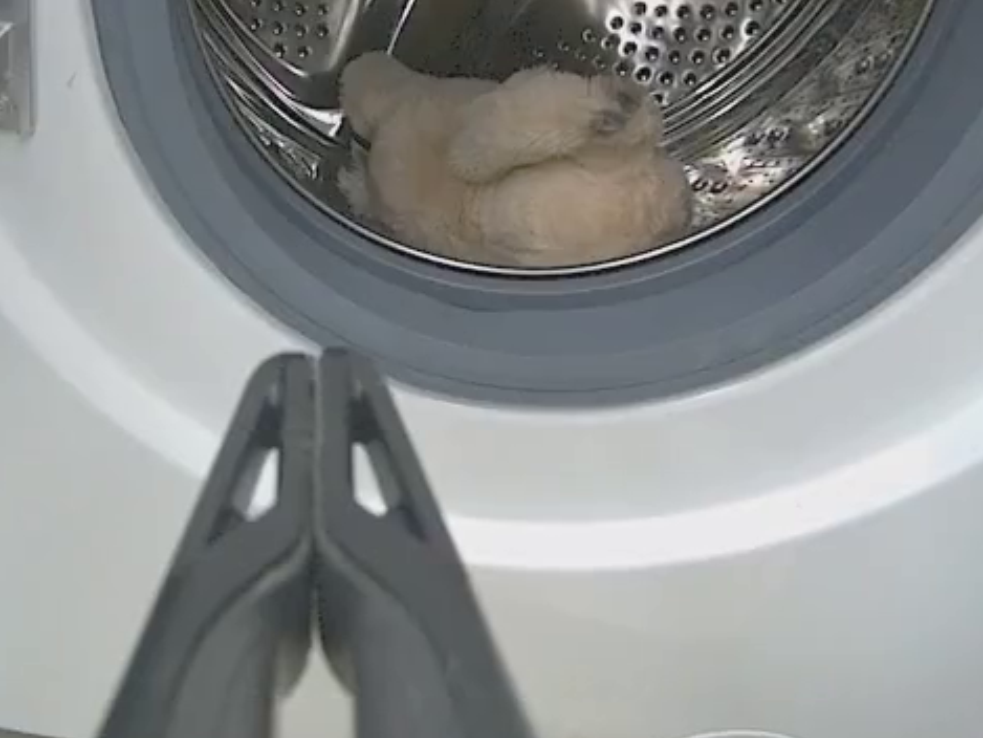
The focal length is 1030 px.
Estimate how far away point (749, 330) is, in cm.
41.1
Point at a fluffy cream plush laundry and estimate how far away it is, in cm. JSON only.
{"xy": [520, 175], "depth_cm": 56.6}
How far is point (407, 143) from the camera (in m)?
0.642
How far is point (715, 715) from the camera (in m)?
0.522
